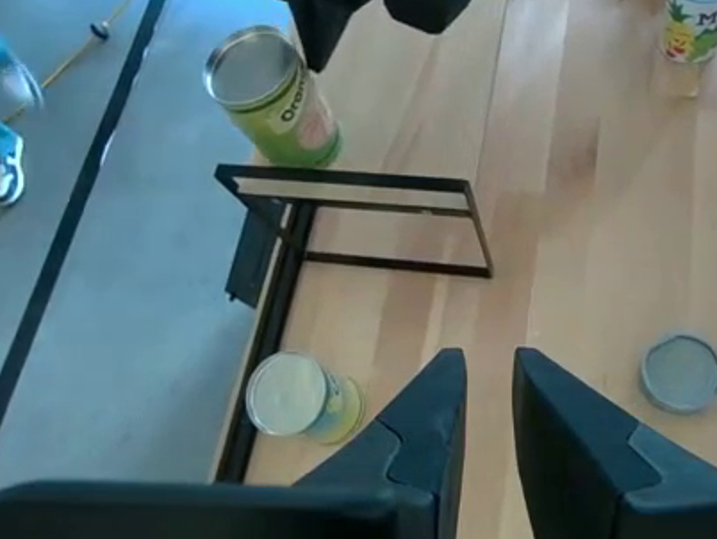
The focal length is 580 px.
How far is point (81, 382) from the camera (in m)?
1.588
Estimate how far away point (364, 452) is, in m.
0.065
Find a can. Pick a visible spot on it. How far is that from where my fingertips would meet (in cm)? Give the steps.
Where the fingertips would meet: at (485, 373), depth ≈ 11.0 cm
Can: at (257, 75), depth ≈ 39.8 cm
Forward = object depth − fingertip depth = 39.8 − 11.0 = 28.8 cm
Right of the fingertips ≈ -13.0 cm
Down from the fingertips ≈ -15.5 cm
Total distance = √(forward² + right² + down²) = √(28.8² + (-13.0)² + (-15.5)²) = 35.2 cm
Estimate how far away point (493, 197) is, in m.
0.596
